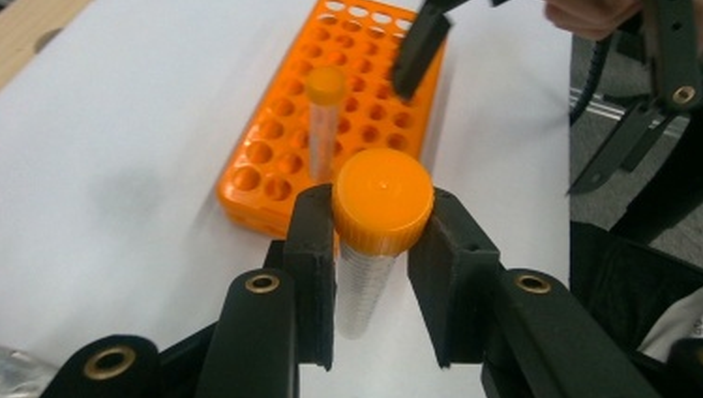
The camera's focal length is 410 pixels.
> Could you estimate how much farther pixel (366, 82) is from the camera than the capped tube seen at (370, 239)?
Roughly 0.243 meters.
> Report the depth value at pixel (567, 273).
0.321 meters, roughly.
> What depth does the camera see pixel (417, 173) at?
It's about 0.089 meters away.
> distance from camera to pixel (574, 36)?
Roughly 1.529 meters from the viewpoint.
> Give me the range from the camera to pixel (289, 8).
It's about 0.433 meters away.
> Tell which is farther away: pixel (165, 116) or pixel (239, 213).
Pixel (165, 116).
